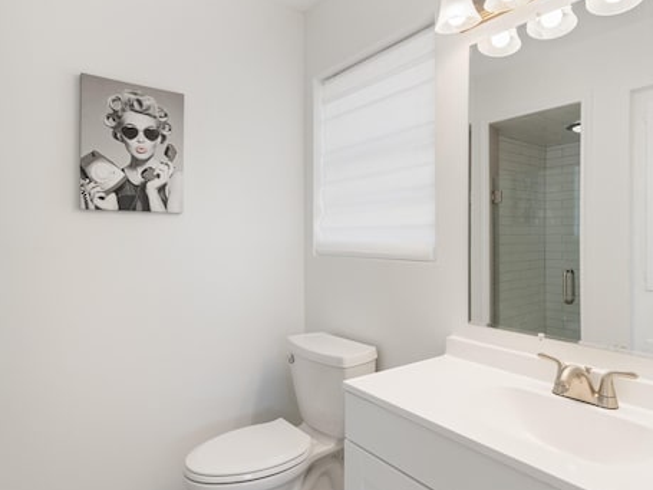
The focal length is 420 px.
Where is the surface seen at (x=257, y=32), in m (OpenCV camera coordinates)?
(-0.33, -1.02, 2.01)

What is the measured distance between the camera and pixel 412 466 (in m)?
0.95

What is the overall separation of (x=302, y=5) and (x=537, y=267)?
169cm

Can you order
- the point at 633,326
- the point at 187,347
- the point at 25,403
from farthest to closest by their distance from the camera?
the point at 187,347, the point at 25,403, the point at 633,326

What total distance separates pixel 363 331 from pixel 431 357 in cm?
36

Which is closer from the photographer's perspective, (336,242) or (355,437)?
(355,437)

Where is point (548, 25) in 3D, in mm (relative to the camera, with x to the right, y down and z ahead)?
(623, -615, 1163)

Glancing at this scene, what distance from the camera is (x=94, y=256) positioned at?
1619 millimetres

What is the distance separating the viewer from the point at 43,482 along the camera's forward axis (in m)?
1.53

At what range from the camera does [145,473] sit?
173 cm

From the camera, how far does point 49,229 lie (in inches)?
60.3

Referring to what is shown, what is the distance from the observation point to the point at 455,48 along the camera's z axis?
1.41 meters

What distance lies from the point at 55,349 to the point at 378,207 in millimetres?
1345

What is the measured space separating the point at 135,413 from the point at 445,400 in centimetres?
130

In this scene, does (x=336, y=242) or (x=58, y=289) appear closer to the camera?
(x=58, y=289)

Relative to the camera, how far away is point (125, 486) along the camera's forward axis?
1.69 m

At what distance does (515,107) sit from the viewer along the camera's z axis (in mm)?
1260

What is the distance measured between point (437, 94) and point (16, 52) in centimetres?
147

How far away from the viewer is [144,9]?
1.71m

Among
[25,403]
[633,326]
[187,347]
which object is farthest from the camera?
[187,347]

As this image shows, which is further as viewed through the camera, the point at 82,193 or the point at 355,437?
the point at 82,193

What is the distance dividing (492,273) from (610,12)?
758 mm

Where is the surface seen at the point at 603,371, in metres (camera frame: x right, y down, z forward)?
(0.70, 0.32, 1.05)
